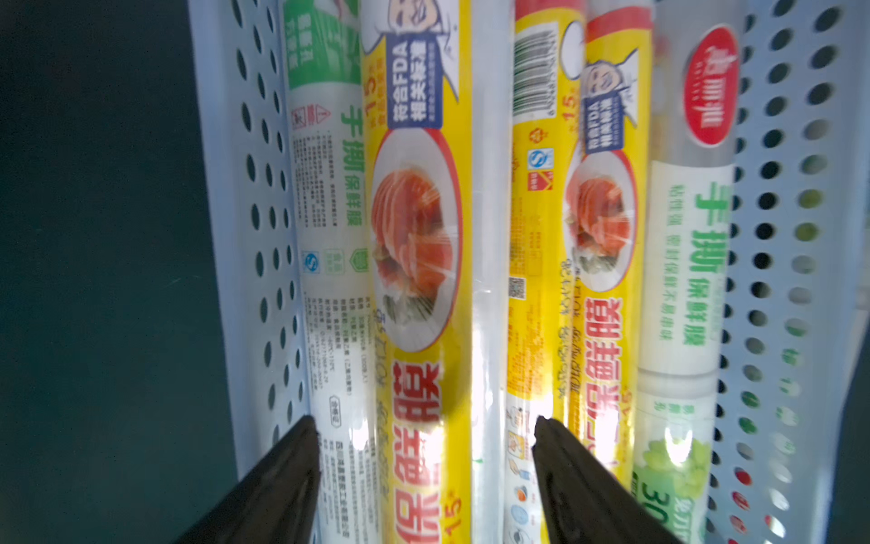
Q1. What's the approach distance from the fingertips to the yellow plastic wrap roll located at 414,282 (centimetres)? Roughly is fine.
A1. 3 centimetres from the fingertips.

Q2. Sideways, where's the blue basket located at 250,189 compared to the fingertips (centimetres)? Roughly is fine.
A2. 6 centimetres left.

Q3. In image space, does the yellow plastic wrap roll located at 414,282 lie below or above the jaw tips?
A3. In the photo, the yellow plastic wrap roll located at 414,282 is above the jaw tips.

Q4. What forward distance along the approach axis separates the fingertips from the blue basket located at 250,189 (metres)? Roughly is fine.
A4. I'd say 0.03 metres.

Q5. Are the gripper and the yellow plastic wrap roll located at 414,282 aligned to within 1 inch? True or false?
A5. false

